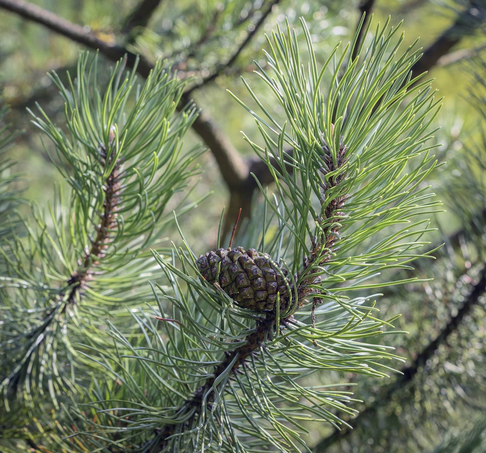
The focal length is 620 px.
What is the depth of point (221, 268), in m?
0.272
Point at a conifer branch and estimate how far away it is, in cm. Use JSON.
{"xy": [102, 225], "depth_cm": 35.7}
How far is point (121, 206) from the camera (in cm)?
36.7
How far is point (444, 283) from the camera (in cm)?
47.8
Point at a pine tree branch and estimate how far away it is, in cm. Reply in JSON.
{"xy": [286, 300], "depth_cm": 28.3}
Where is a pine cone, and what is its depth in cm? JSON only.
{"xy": [246, 277], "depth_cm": 27.1}
